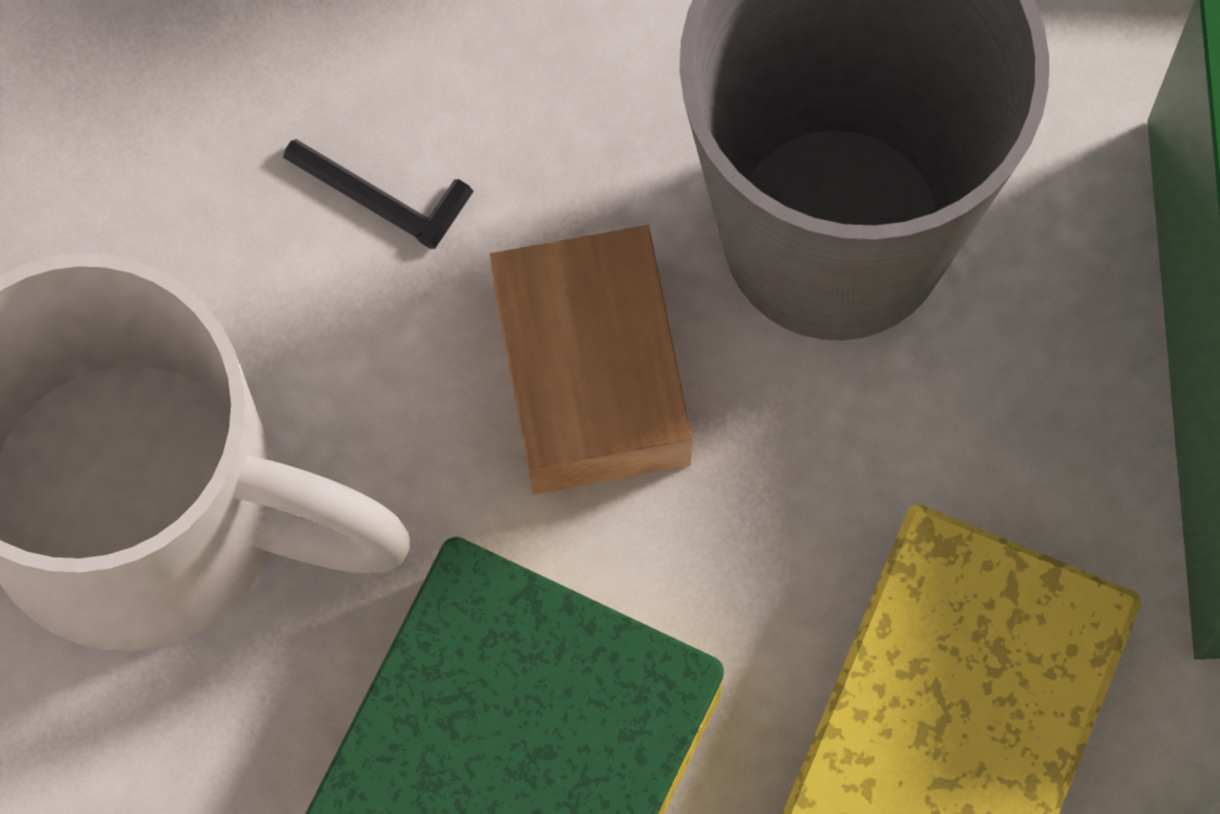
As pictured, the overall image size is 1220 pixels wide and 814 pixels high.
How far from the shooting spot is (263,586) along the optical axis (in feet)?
2.802

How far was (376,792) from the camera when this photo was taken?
2.664ft

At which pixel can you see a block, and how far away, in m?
[591, 359], 0.844 m

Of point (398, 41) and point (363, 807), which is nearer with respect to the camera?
point (363, 807)

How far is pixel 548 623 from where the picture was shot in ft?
2.697

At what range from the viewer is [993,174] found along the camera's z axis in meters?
0.762

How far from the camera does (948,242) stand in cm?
78.8

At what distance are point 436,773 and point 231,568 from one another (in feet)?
0.219

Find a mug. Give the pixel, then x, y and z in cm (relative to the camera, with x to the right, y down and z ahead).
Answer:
[141,457], at (-11.1, 1.2, 85.8)

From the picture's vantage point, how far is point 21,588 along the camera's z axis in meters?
0.805

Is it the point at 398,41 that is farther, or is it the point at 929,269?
the point at 398,41

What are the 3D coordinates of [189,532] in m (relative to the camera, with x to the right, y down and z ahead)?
(-0.090, 0.027, 0.777)

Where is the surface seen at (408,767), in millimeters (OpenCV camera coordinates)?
(-45, 81, 813)

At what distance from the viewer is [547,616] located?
2.699 feet

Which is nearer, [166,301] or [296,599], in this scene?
[166,301]

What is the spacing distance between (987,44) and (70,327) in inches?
8.57

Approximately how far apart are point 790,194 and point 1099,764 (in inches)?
6.10

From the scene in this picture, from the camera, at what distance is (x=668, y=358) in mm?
844

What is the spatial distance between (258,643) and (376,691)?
45 mm
